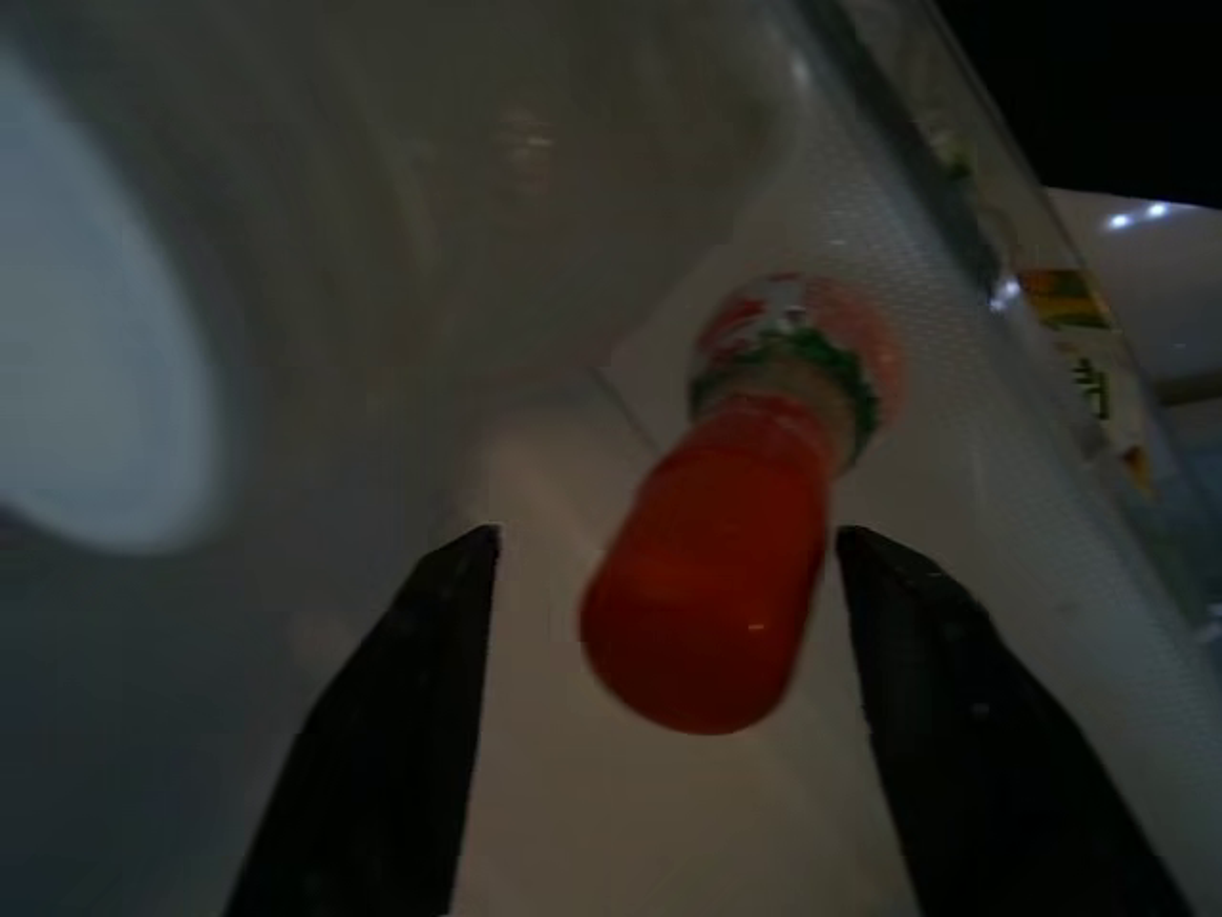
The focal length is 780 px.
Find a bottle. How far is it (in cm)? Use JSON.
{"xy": [697, 597], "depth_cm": 8.8}
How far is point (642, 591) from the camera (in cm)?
9.0
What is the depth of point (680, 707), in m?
0.094
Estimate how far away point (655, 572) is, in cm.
9.1
